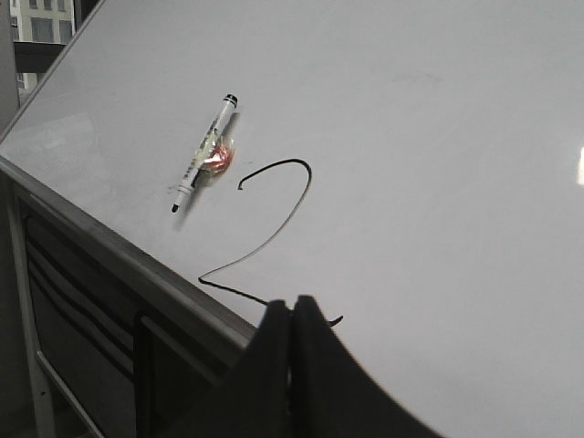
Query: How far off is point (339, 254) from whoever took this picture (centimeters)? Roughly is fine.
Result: 35
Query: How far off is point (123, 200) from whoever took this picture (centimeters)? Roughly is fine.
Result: 52
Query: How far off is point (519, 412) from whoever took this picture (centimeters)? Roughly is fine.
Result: 25
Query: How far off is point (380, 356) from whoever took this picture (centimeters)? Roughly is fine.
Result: 30
